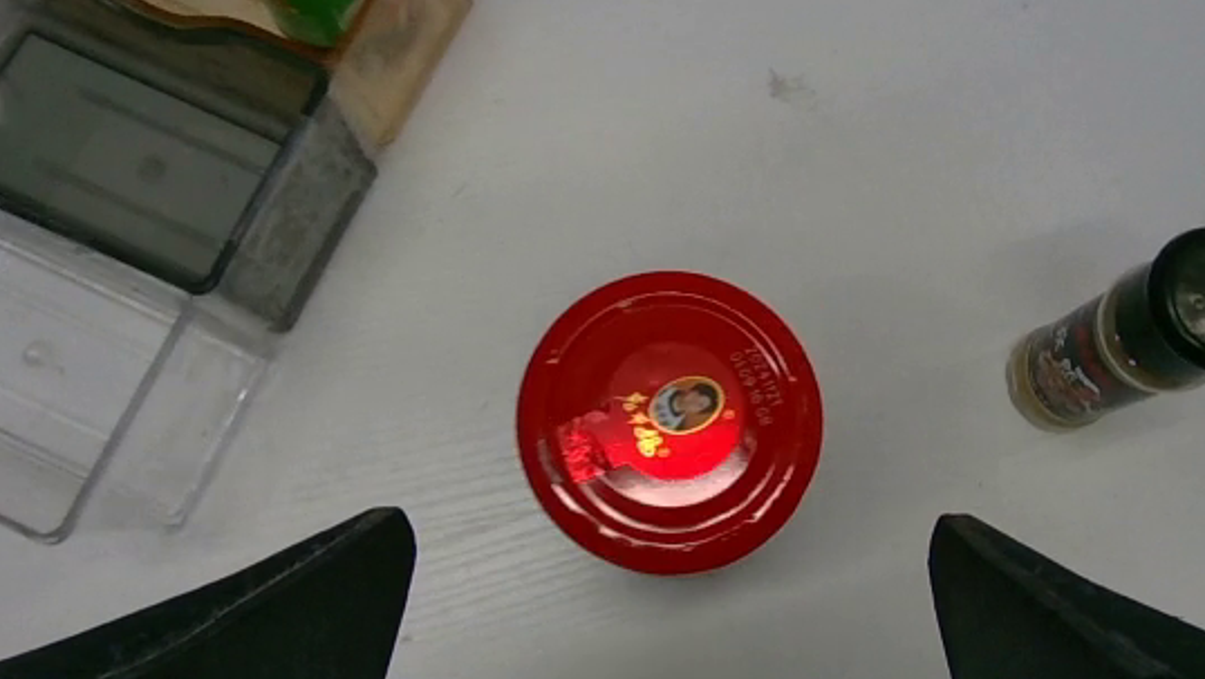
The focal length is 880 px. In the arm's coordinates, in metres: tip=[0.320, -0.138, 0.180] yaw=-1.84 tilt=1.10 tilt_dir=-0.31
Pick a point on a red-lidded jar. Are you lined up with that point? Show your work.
Red-lidded jar: pixel (668, 420)
Going straight down, the gripper lands at: (662, 545)
Gap right in the picture ≈ 0.001 m
Gap up in the picture ≈ 0.025 m
Picture right, in the arm's axes = (cos(yaw), sin(yaw)) = (cos(-1.84), sin(-1.84)) = (-0.266, -0.964)
Picture up, in the arm's axes = (-sin(yaw), cos(yaw)) = (0.964, -0.266)
Move = gap right × picture right + gap up × picture up = 0.001 × (-0.266, -0.964) + 0.025 × (0.964, -0.266) = (0.024, -0.008) m
Target = tip + move = (0.320, -0.138) + (0.024, -0.008) = (0.344, -0.146) m
Length of the move = √(0.024² + (-0.008)²) = 0.025 m
Lined up (within 0.02 m)? 0.025 ≥ 0.02, so no
